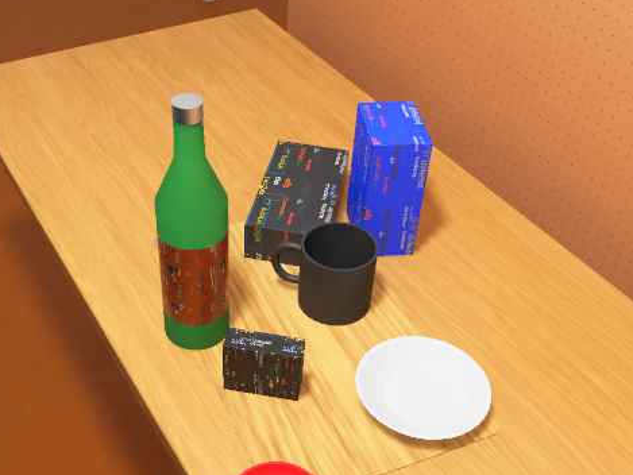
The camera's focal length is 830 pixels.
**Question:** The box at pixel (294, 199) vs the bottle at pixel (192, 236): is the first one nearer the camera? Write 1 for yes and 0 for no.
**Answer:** 0

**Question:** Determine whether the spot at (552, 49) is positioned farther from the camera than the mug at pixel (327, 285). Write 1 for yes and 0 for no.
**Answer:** 1

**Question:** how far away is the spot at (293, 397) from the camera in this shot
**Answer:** 88.7 cm

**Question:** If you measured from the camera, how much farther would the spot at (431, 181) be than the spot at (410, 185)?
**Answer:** 21.0 cm

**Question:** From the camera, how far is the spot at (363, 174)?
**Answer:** 103.6 cm

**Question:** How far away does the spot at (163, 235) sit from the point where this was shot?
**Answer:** 84.6 cm

